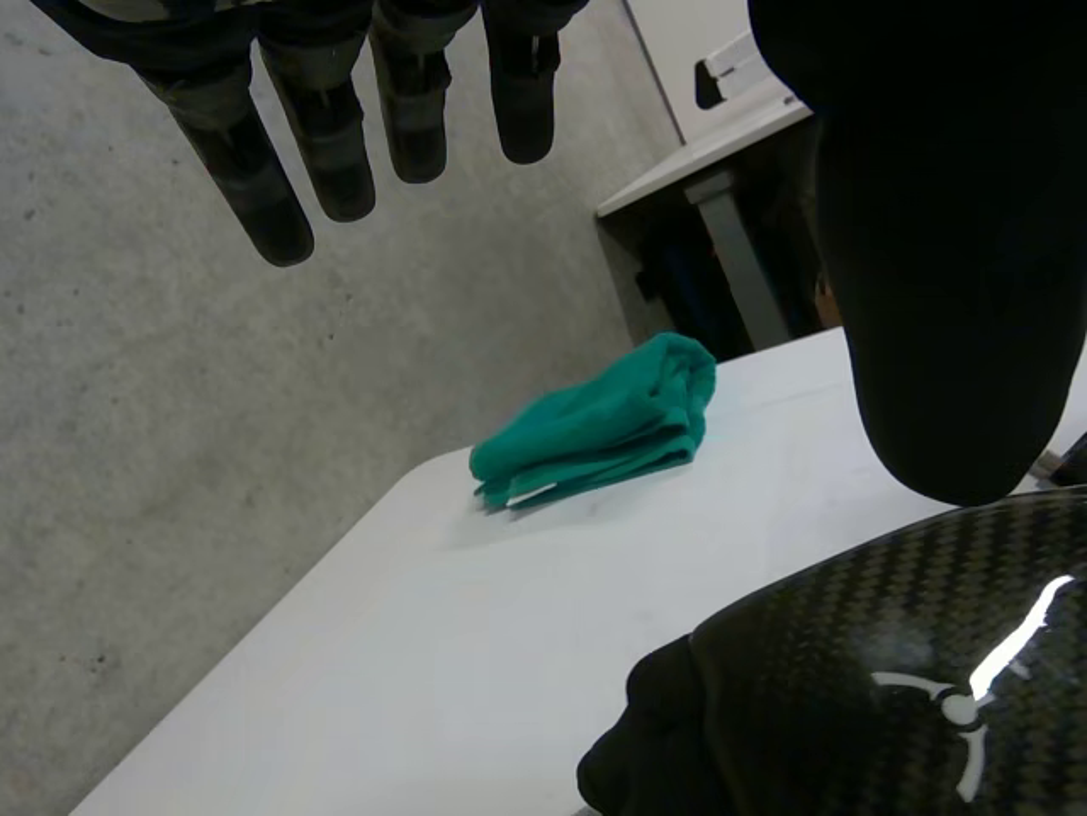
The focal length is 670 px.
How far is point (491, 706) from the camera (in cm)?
38.4
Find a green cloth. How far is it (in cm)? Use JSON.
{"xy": [597, 427], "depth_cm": 54.9}
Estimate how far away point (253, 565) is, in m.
0.71
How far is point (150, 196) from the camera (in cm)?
71.8
